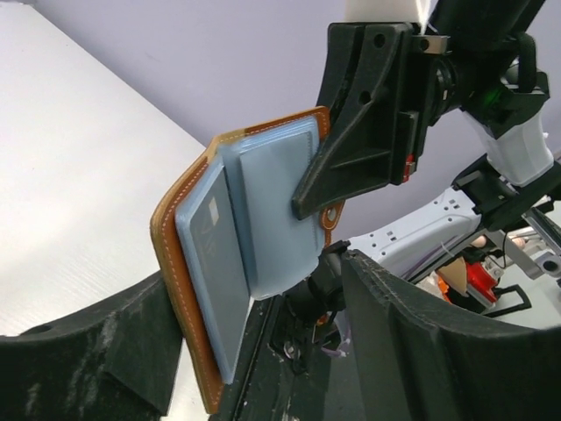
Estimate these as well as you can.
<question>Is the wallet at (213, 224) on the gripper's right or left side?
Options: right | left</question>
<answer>left</answer>
